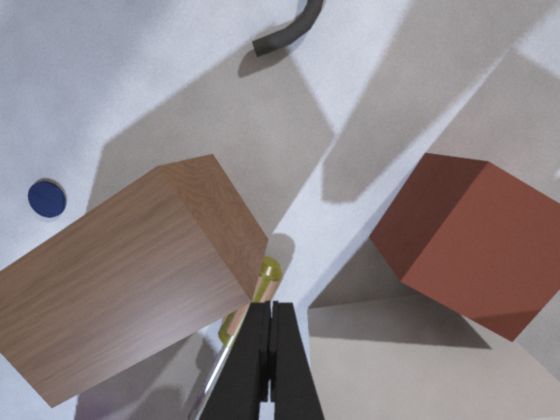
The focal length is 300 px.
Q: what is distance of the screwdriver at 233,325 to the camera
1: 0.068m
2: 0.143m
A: 2
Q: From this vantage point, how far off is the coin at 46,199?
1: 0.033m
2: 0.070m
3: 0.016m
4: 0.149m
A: 4
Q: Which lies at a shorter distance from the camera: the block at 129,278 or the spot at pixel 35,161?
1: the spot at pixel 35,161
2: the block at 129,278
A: 2
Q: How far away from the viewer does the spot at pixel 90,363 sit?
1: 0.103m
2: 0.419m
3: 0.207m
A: 1
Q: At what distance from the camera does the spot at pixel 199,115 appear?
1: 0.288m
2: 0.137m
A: 2
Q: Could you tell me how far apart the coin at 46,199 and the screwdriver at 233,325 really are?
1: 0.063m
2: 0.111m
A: 2
